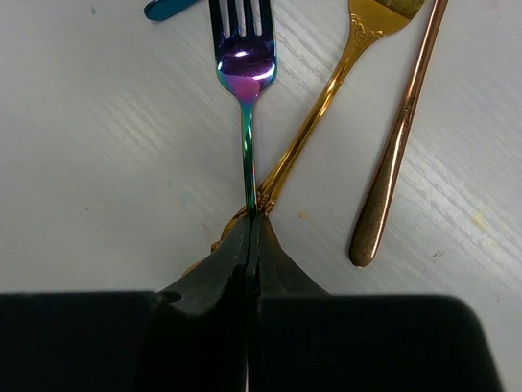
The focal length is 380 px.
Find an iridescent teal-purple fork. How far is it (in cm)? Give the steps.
Position in the image: (245, 55)
Edges: (220, 81), (275, 75)
Span in pixels = sqrt((275 - 220)^2 + (81 - 75)^2) = 55 px
True span: about 2.1 cm
Depth = focal length * true span / span in pixels = 380 * 2.1 / 55 = 14.5 cm
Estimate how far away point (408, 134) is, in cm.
14.5
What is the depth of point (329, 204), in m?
0.152
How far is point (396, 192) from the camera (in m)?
0.149
